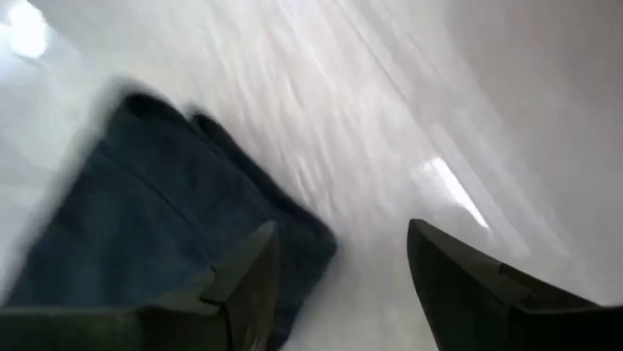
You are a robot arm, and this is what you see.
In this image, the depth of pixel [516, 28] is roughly 6 inches.
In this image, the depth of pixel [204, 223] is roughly 7 inches.
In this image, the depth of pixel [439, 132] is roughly 7 inches.
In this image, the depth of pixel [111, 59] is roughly 10 inches.
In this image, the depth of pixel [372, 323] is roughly 6 inches.
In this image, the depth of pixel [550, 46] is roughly 6 inches.
